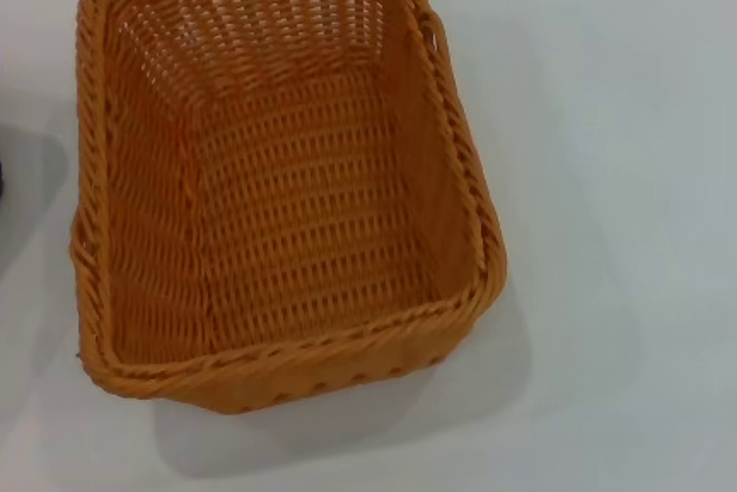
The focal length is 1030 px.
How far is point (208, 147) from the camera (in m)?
0.64
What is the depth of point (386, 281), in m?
0.57
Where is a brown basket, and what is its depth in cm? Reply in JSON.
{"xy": [285, 240], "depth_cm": 59.5}
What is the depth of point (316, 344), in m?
0.46
